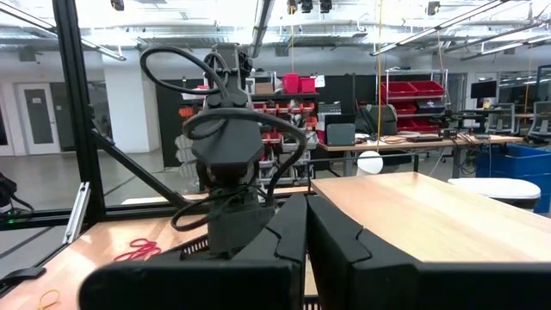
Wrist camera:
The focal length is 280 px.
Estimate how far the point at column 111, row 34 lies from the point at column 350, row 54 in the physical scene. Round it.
Approximately 400 centimetres

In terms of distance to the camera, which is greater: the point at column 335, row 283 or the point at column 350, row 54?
The point at column 350, row 54

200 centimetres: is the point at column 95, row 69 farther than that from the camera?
Yes

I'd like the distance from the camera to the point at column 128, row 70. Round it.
Approximately 467 centimetres

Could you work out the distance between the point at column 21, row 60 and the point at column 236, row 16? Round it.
Approximately 353 centimetres

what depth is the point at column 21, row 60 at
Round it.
Approximately 442 centimetres

